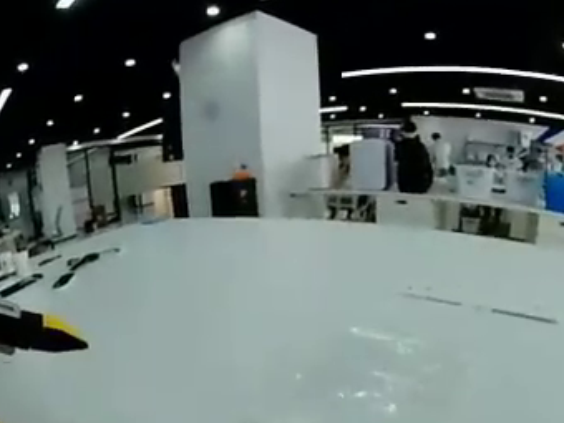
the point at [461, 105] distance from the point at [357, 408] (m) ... 6.46
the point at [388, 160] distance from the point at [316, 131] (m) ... 1.07
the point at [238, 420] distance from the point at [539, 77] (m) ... 5.63
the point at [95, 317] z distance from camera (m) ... 0.57
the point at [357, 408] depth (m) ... 0.29
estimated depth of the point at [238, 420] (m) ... 0.28
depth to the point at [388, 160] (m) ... 2.56
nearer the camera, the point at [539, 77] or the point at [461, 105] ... point at [539, 77]
